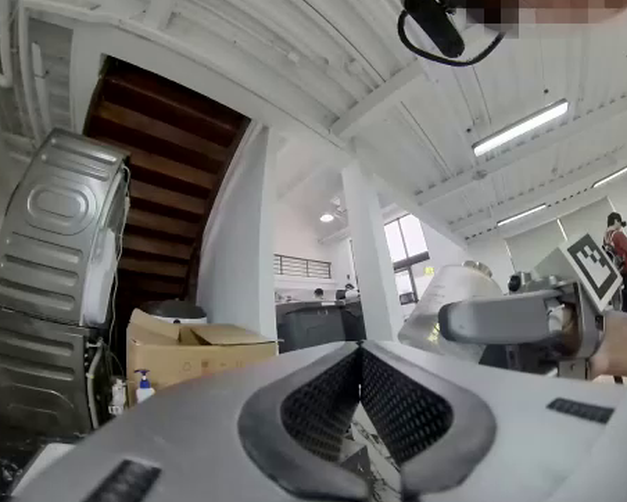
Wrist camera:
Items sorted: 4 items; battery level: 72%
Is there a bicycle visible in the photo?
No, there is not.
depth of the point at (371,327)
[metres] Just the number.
1.56
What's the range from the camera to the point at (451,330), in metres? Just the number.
0.11
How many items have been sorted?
According to the status provided, 4 items have been sorted.
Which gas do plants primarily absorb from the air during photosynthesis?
Plants primarily absorb carbon dioxide during photosynthesis.
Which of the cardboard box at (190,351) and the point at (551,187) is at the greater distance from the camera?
point at (551,187)
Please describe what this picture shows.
The picture shows a wide-angle view from a gripper inside a white, high-ceilinged room, with metallic appliances, the underside of a wooden staircase, an open cardboard box, and a second gripper near a translucent container.
